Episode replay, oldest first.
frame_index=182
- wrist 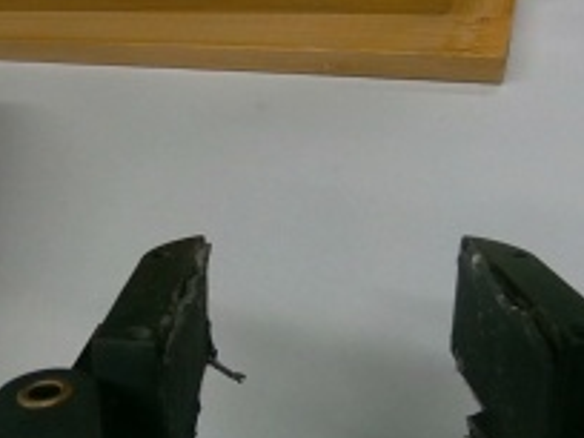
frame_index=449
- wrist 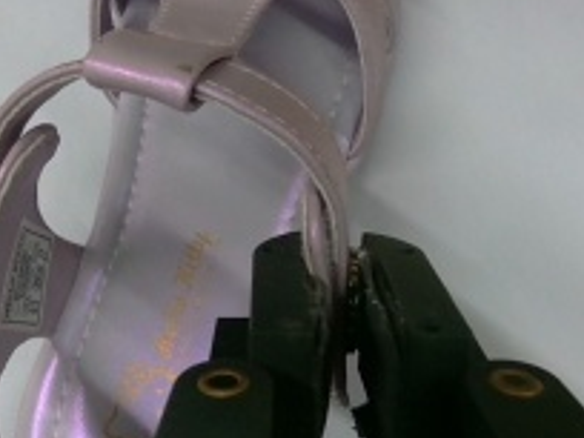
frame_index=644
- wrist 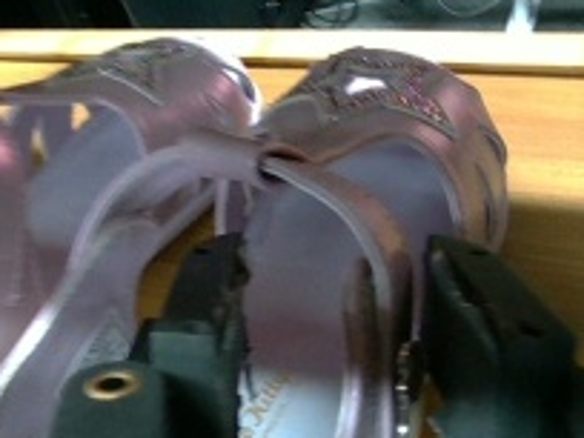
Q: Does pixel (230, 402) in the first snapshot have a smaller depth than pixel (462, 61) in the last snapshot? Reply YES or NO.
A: YES.
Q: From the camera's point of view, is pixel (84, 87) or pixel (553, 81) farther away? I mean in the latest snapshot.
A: Pixel (553, 81).
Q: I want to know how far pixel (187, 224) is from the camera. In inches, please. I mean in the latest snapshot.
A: 7.6 inches.
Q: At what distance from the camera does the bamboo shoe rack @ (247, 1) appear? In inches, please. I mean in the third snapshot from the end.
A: 9.1 inches.
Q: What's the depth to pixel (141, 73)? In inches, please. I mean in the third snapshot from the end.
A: 8.9 inches.
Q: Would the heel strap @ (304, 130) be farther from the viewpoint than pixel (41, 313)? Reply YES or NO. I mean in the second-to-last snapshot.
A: NO.
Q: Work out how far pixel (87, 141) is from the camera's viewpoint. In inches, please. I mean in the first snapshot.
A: 8.1 inches.
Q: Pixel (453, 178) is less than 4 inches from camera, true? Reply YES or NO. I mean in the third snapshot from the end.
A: NO.
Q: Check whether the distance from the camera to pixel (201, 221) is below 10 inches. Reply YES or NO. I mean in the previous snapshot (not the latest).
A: YES.
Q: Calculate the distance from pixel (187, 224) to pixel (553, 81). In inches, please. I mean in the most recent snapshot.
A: 5.2 inches.
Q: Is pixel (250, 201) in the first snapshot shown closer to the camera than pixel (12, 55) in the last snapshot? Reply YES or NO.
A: YES.
